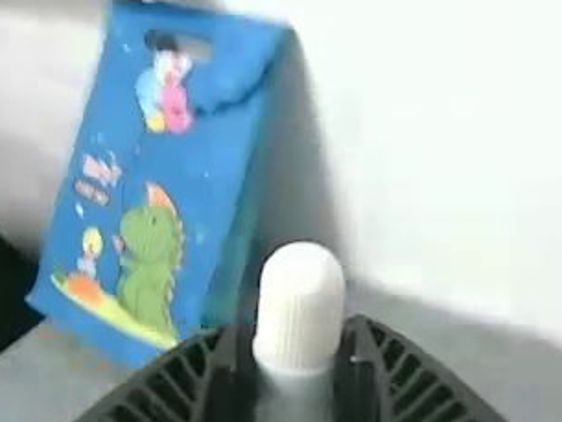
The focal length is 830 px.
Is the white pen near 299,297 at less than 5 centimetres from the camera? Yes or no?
No
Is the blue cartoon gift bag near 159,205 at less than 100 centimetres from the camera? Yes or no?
Yes
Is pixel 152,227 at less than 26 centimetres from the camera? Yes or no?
No
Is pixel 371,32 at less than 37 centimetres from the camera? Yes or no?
No
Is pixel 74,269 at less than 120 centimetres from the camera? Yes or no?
Yes
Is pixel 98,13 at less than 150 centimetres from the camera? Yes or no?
Yes
